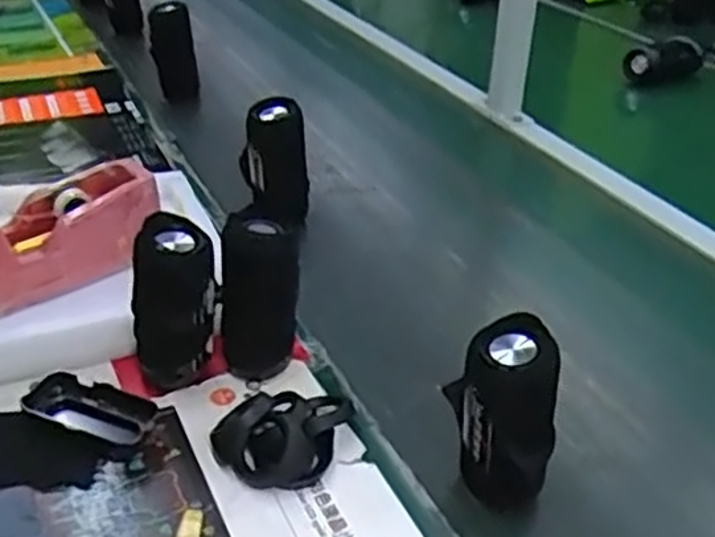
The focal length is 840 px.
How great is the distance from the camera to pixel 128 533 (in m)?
0.610

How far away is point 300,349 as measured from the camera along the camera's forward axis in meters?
0.801

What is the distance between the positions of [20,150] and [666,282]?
0.912 meters

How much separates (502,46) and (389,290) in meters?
0.416

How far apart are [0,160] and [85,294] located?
396 millimetres

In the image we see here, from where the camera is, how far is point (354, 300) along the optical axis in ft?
4.136

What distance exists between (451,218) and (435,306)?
14.5cm

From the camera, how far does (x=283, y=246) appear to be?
2.311ft

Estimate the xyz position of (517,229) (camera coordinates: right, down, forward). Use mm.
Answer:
(250, -61, 1320)

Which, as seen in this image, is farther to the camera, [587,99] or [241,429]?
[587,99]

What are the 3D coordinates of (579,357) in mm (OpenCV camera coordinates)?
(316, 127, 1201)

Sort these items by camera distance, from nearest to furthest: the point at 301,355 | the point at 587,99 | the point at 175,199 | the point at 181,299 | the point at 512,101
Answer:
1. the point at 181,299
2. the point at 301,355
3. the point at 175,199
4. the point at 512,101
5. the point at 587,99

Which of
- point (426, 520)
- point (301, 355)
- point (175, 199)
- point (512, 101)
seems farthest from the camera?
point (512, 101)

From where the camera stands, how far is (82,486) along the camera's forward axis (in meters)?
0.648

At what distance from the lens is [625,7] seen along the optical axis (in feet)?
7.177

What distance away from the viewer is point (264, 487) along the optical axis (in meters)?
0.640

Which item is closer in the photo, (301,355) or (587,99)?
(301,355)

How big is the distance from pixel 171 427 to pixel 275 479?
4.39 inches

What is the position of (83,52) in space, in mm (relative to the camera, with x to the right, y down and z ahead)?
(-503, -397, 1528)

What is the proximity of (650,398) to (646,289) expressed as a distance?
156mm

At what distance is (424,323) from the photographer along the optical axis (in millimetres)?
1340

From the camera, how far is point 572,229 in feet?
4.506

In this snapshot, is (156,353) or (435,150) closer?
(156,353)
